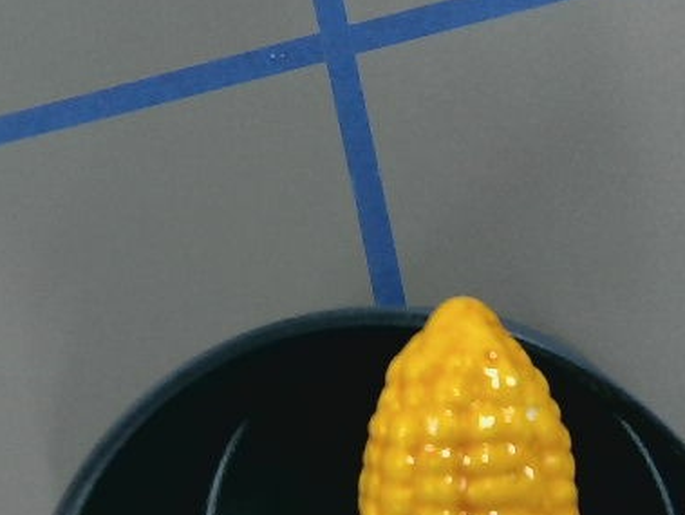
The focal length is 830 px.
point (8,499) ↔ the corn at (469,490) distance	219 mm
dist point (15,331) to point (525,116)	192 mm
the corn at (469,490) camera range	141 mm
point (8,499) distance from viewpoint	305 mm
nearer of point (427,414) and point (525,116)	point (427,414)
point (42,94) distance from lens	300 mm
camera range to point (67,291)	299 mm
